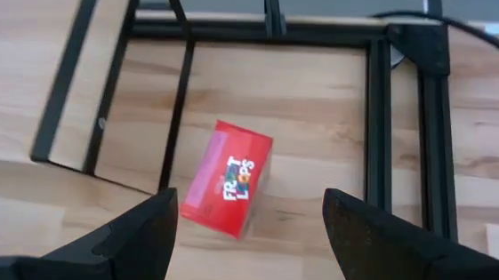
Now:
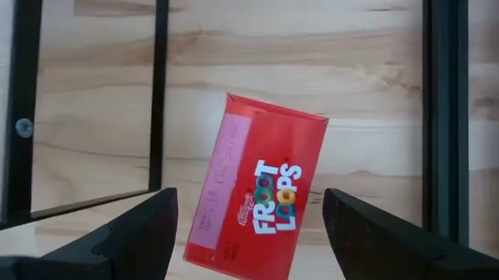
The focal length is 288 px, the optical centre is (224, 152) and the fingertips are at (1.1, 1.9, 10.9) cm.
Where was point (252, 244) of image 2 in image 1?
[221, 205]
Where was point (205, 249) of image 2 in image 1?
[193, 207]
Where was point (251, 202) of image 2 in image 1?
[223, 180]
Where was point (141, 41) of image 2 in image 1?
[168, 92]
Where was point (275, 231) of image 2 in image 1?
[235, 198]
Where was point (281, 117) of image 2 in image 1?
[246, 135]
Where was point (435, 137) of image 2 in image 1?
[370, 176]
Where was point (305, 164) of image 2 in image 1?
[257, 160]
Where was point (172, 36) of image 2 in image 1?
[189, 90]
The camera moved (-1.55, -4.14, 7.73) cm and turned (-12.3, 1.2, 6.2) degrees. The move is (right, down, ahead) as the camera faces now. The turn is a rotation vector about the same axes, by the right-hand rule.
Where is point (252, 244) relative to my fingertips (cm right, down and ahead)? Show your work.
In image 1: (221, 205)
Lens distortion: small
Corrected for the turn = (221, 205) rotated by (12.3, -1.2, -6.2) degrees = (217, 143)
Disparity in y = 143 - 244 = -101 px
Pixels from centre = 143 - 152 = -9 px
Depth = (focal length * move down - pixels from centre * move ahead) / disparity = (288 * (-4.14) - (-9) * 7.73) / (-101) = (-1192.32 - (-69.57)) / (-101) = -1122.75 / (-101) = 11.1 cm
Right of the camera = (x - centre x) * depth / focal length = (252 - 224) * 11.1 / 288 = 1.1 cm
Down from the camera = (y - centre y) * depth / focal length = (244 - 152) * 11.1 / 288 = 3.5 cm
Offset = (right, down, depth) - fingertips = (1.1, 3.5, 11.1) - (1.1, 1.9, 10.9) = (0.0, 1.6, 0.2) cm
If I closed now, would that point be between the fingertips? maybe
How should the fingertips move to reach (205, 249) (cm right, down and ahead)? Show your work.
In image 1: (193, 207)
Lens distortion: small
Corrected for the turn = (193, 207) rotated by (12.3, -1.2, -6.2) degrees = (190, 148)
Disparity in y = 148 - 249 = -101 px
Pixels from centre = 148 - 152 = -4 px
Depth = (focal length * move down - pixels from centre * move ahead) / disparity = (288 * (-4.14) - (-4) * 7.73) / (-101) = (-1192.32 - (-30.92)) / (-101) = -1161.4 / (-101) = 11.5 cm
Right of the camera = (x - centre x) * depth / focal length = (205 - 224) * 11.5 / 288 = -0.8 cm
Down from the camera = (y - centre y) * depth / focal length = (249 - 152) * 11.5 / 288 = 3.9 cm
Offset = (right, down, depth) - fingertips = (-0.8, 3.9, 11.5) - (1.1, 1.9, 10.9) = (-1.9, 2.0, 0.6) cm
If I closed now, would that point be between the fingertips? no
